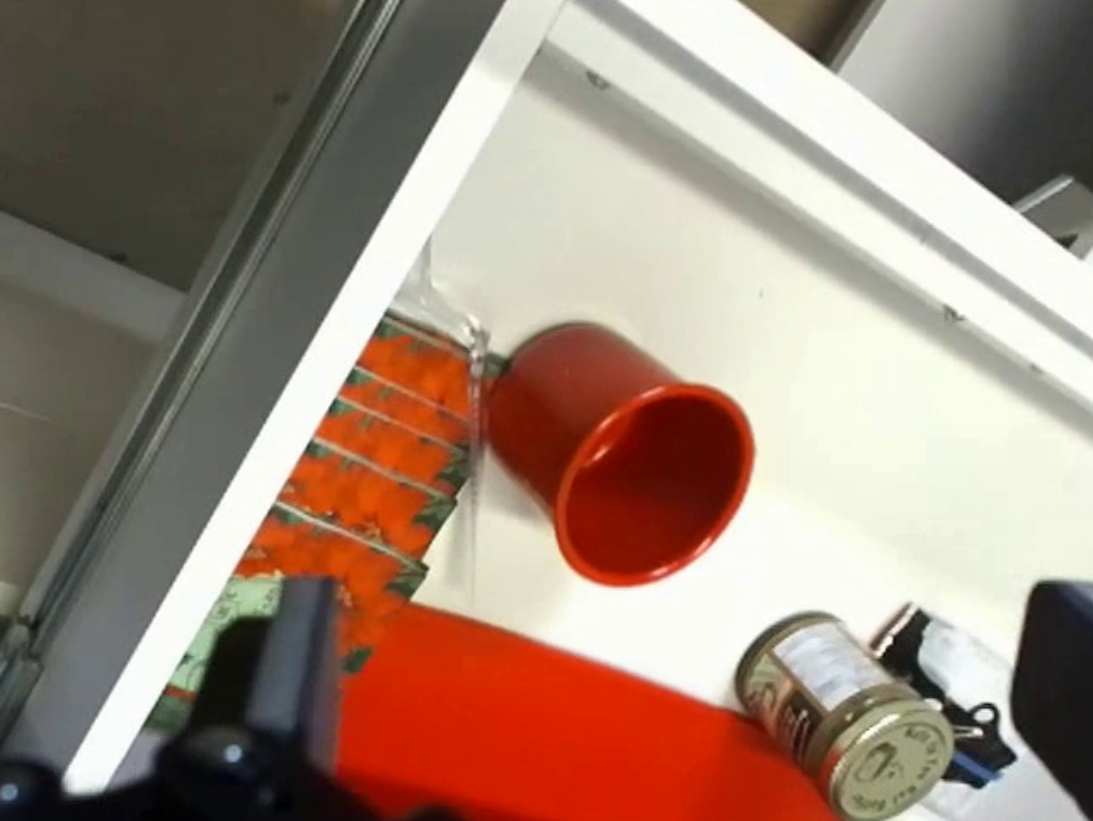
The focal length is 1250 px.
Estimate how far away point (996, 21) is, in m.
1.42
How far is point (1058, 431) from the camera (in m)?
0.66
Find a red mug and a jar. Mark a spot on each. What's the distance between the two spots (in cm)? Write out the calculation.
Red mug: at (654, 479), depth ~ 56.5 cm
Jar: at (845, 717), depth ~ 63.0 cm
Offset across the image ~ 16.2 cm
Depth offset = 63.0 - 56.5 = 6.5 cm
Total distance = sqrt(offset across the image**2 + depth offset**2) = sqrt(16.2**2 + 6.5**2) = 17.5 cm
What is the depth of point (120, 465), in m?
0.54
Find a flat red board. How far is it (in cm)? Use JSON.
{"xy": [564, 752], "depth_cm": 65.8}
